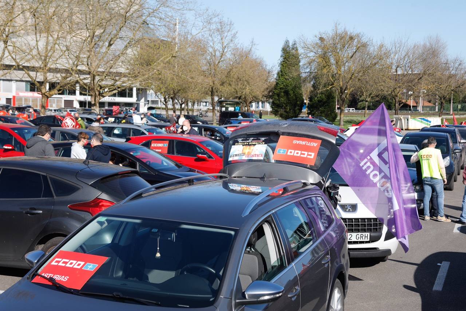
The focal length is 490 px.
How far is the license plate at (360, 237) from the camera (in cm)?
719.1
